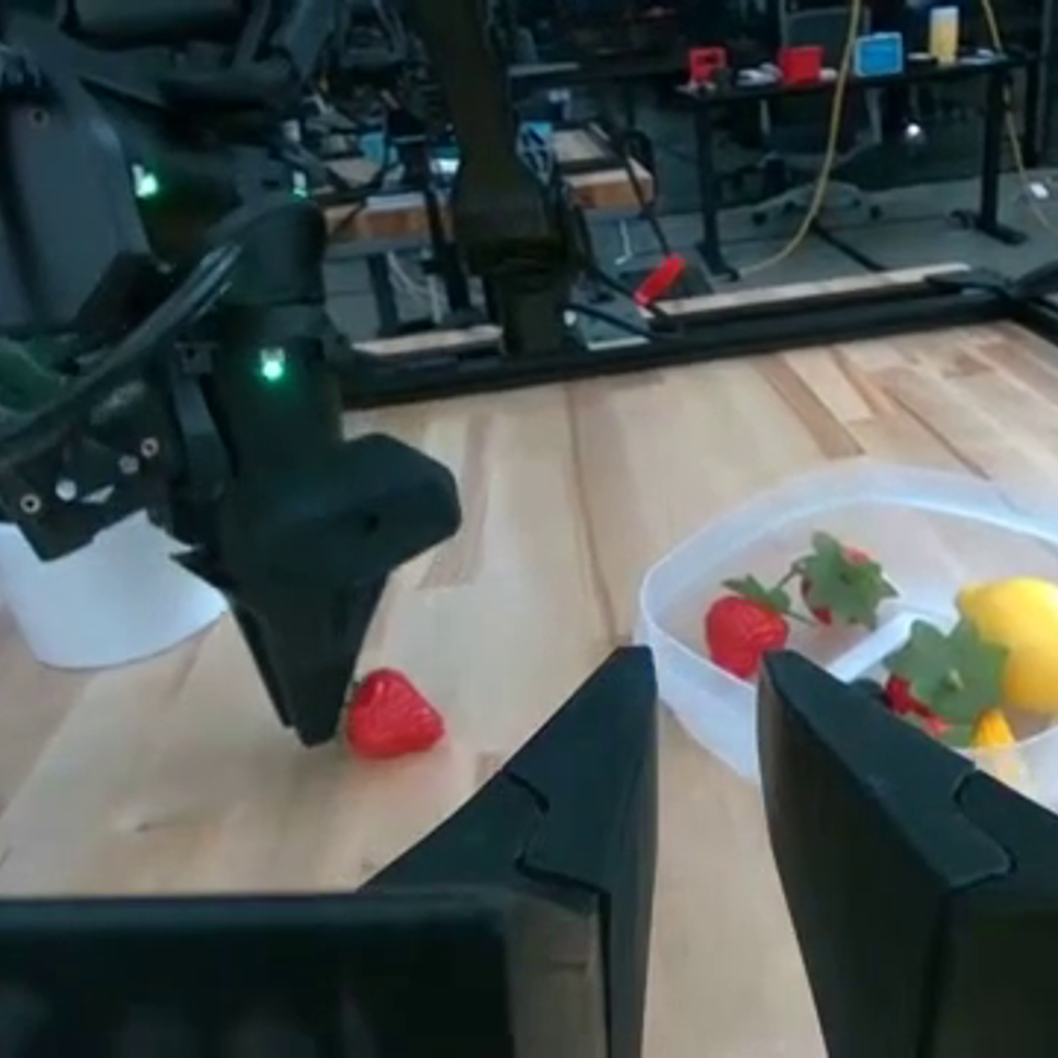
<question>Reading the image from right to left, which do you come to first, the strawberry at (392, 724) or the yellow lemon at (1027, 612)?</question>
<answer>The yellow lemon</answer>
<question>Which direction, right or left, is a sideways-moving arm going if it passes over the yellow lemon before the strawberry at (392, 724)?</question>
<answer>Left</answer>
